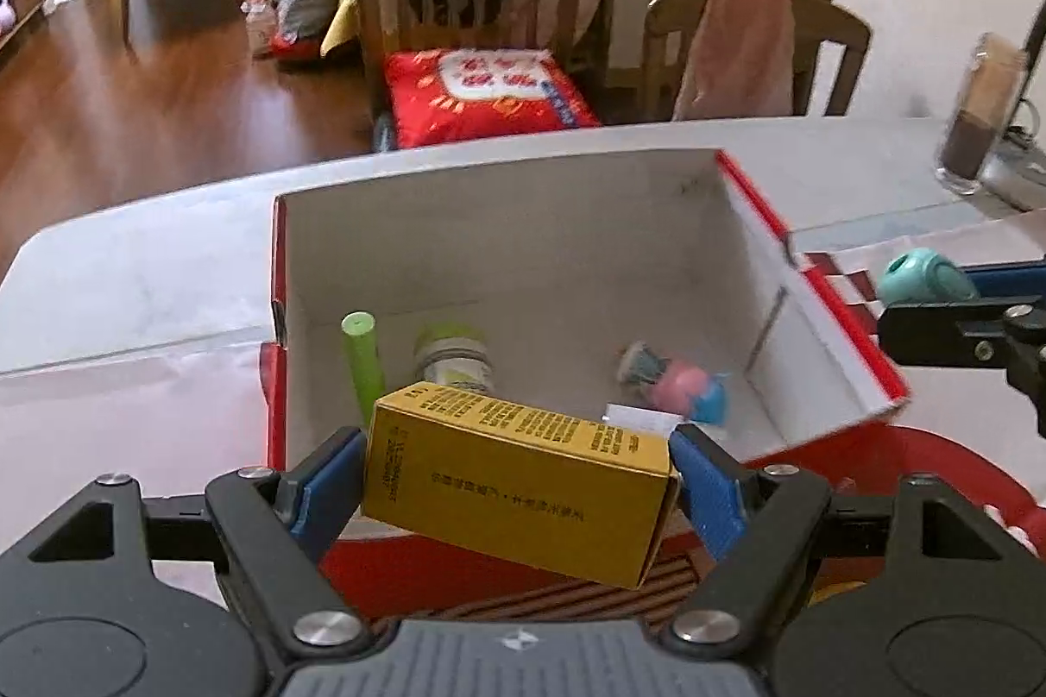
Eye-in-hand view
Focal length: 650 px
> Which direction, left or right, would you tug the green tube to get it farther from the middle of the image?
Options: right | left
left
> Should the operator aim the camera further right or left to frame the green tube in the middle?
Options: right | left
left
